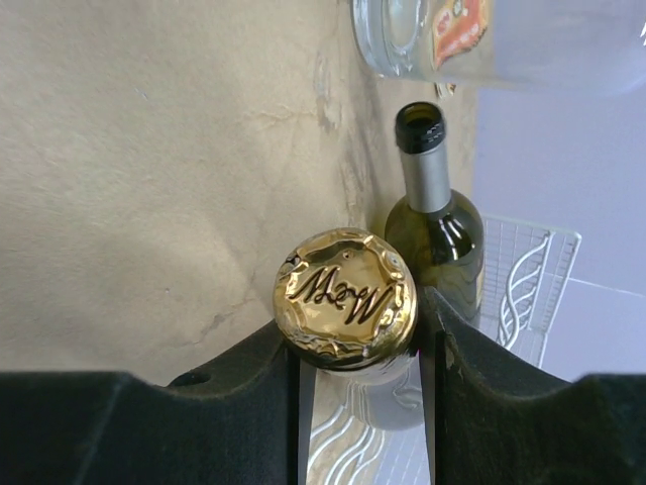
> Report the depth value at the spot at pixel (243, 317).
Close to 22.4 centimetres.
> Give the 3D distance separating the spot at pixel (361, 96) and the spot at pixel (551, 33).
11.4 centimetres or so.
> How much distance separates the camera from the spot at pixel (361, 96)?
It's about 27.5 centimetres away.
> Does the camera see the spot at pixel (551, 33) from a shorter distance than the spot at pixel (69, 83)?
no
> Need the camera-distance difference: the spot at pixel (186, 325) minus the spot at pixel (140, 236).
My estimate is 3.0 centimetres.
> Checking: how far is the spot at pixel (173, 338) from my camera right now?
18.4 centimetres or so.
